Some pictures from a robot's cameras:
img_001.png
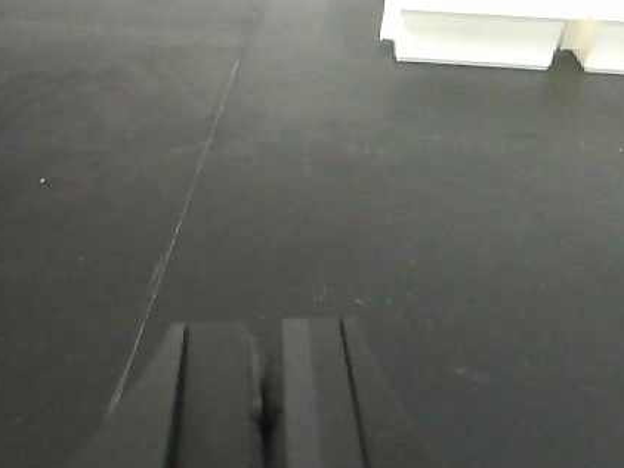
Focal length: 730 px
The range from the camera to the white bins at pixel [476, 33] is 60.4 cm.
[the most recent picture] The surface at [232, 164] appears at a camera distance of 46.9 cm.
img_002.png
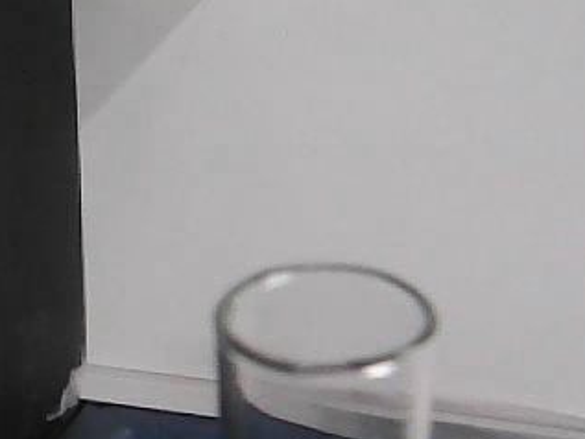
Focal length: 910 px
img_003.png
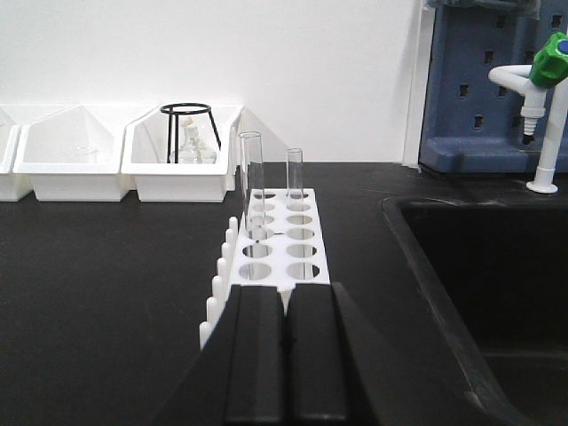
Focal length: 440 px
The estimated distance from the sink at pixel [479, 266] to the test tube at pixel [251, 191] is 48.9 cm.
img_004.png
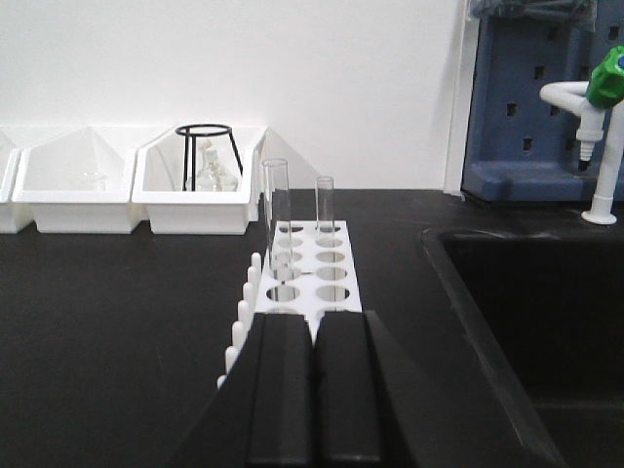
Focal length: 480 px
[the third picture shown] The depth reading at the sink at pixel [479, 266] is 69.1 cm.
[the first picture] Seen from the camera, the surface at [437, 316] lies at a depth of 36.2 cm.
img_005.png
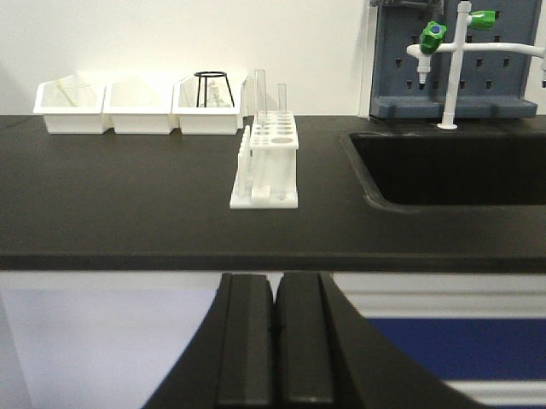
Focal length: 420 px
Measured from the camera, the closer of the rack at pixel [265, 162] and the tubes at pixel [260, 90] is the rack.
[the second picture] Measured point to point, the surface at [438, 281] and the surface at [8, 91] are 32.0 cm apart.
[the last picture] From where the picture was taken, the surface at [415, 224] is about 56.1 cm away.
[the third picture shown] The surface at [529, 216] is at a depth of 66.1 cm.
